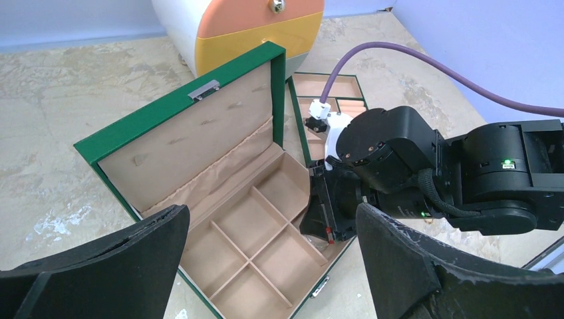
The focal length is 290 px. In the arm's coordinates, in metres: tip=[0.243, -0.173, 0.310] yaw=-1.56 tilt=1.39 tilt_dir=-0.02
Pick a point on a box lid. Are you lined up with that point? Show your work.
Box lid: at (216, 109)
Going straight down, the gripper lands at: (234, 289)
Gap right in the picture: about -0.047 m
Gap up in the picture: about 0.157 m
Picture right, in the arm's axes = (cos(yaw), sin(yaw)) = (cos(-1.56), sin(-1.56)) = (0.011, -1.000)
Picture up, in the arm's axes = (-sin(yaw), cos(yaw)) = (1.000, 0.011)
Move = gap right * picture right + gap up * picture up = -0.047 * (0.011, -1.000) + 0.157 * (1.000, 0.011) = (0.156, 0.049) m
Goal = tip + move = (0.243, -0.173) + (0.156, 0.049) = (0.399, -0.124) m
Distance to move = sqrt(0.156^2 + 0.049^2) = 0.164 m
Lined up (within 0.02 m)? 0.164 >= 0.02, so no
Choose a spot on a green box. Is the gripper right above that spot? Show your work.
Green box: at (193, 152)
Going straight down, the gripper lands at: (234, 289)
Gap right in the picture: about -0.068 m
Gap up in the picture: about 0.121 m
Picture right, in the arm's axes = (cos(yaw), sin(yaw)) = (cos(-1.56), sin(-1.56)) = (0.011, -1.000)
Picture up, in the arm's axes = (-sin(yaw), cos(yaw)) = (1.000, 0.011)
Move = gap right * picture right + gap up * picture up = -0.068 * (0.011, -1.000) + 0.121 * (1.000, 0.011) = (0.120, 0.069) m
Goal = tip + move = (0.243, -0.173) + (0.120, 0.069) = (0.363, -0.104) m
Distance to move = sqrt(0.120^2 + 0.069^2) = 0.138 m
Lined up (within 0.02 m)? 0.138 >= 0.02, so no
